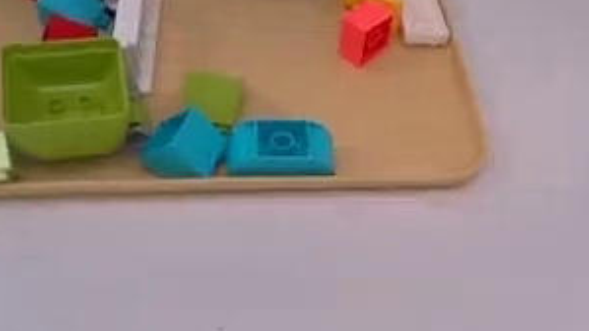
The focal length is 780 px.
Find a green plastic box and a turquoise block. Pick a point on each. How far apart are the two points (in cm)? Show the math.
Green plastic box: at (65, 87), depth ≈ 44.9 cm
Turquoise block: at (266, 146), depth ≈ 45.0 cm
Gap in the image plane ≈ 12.2 cm
Depth gap = 45.0 - 44.9 = 0.1 cm
Distance = sqrt(gap in the image plane^2 + depth gap^2) = sqrt(12.2^2 + 0.1^2) = 12.2 cm
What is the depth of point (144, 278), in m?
0.408
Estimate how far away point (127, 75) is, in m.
0.453
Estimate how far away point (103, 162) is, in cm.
44.4
